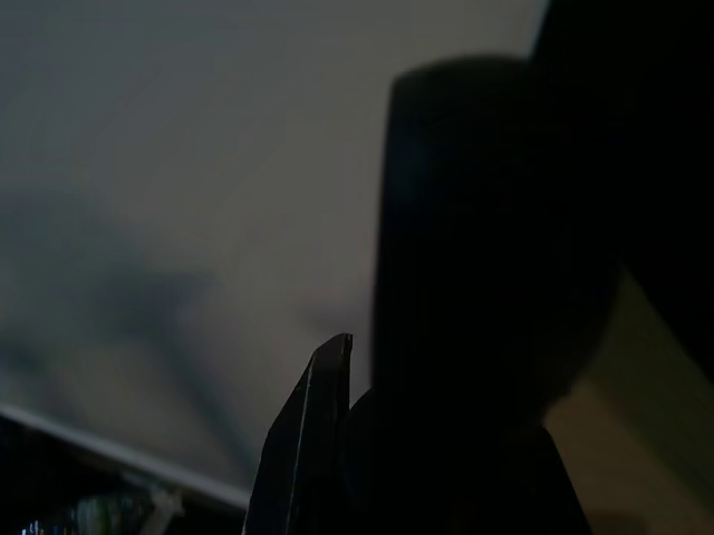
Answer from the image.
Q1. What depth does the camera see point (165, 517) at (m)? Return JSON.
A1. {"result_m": 0.606}

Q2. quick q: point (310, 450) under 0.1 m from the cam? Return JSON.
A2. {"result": true}

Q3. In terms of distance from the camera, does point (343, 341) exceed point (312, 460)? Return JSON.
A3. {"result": true}

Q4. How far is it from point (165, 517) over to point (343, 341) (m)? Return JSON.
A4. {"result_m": 0.655}

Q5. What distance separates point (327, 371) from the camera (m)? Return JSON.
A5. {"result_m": 0.090}

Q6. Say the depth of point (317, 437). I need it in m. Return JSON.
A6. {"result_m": 0.074}

